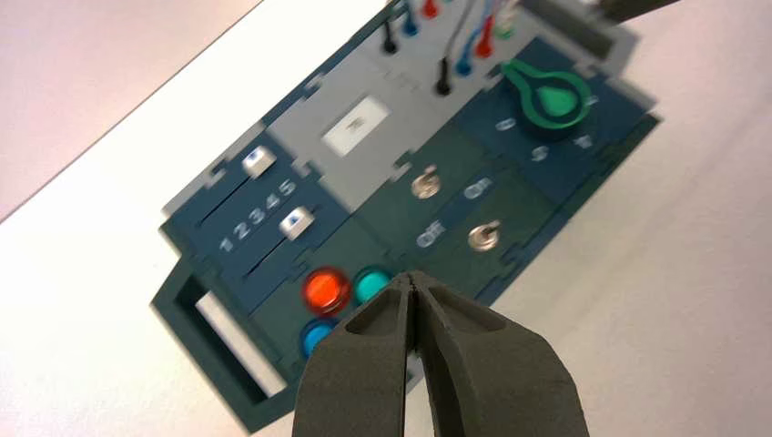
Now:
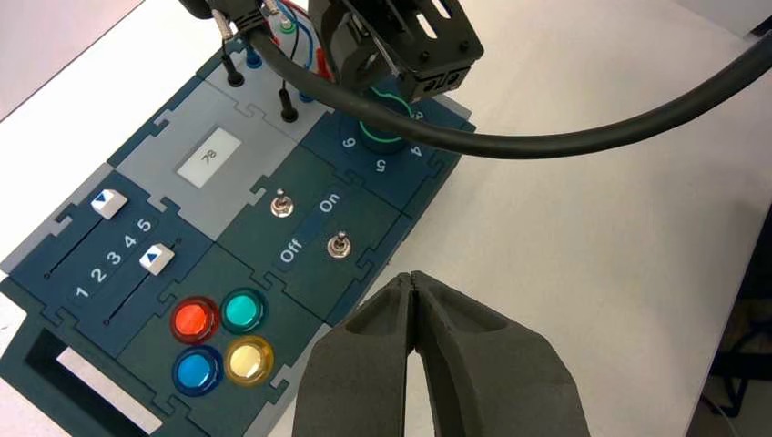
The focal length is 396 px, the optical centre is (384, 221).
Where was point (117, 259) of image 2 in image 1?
[259, 218]
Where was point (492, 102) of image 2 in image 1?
[669, 93]
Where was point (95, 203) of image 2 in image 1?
[247, 160]
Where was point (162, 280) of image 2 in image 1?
[299, 246]
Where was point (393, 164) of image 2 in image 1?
[555, 153]
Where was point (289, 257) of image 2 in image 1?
[427, 241]
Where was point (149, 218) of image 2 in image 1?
[292, 181]
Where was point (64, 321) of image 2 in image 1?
[209, 270]
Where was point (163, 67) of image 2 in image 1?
[311, 34]
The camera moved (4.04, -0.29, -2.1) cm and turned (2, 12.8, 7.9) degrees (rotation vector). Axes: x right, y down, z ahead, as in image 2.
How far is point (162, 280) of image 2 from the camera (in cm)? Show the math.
In image 1: (299, 246)
Lens distortion: small
Without the rotation = (299, 246) rotated by (-2, -12.8, -7.9) degrees = (206, 281)
Disparity in x = 206 - 162 = 44 px
Pixels from centre = 206 - 384 = -178 px
Depth = (focal length × move right - pixels from centre × move ahead) / disparity = (396 × 4.04 - (-178) × (-2.1)) / 44 = (1599.84 - 373.8) / 44 = 1226.04 / 44 = 27.9 cm
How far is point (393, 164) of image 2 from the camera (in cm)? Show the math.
In image 1: (555, 153)
Lens distortion: small
Without the rotation = (555, 153) rotated by (-2, -12.8, -7.9) degrees = (448, 156)
Disparity in x = 448 - 393 = 55 px
Pixels from centre = 448 - 384 = 64 px
Depth = (focal length × move right - pixels from centre × move ahead) / disparity = (396 × 4.04 - 64 × (-2.1)) / 55 = (1599.84 - (-134.4)) / 55 = 1734.24 / 55 = 31.5 cm
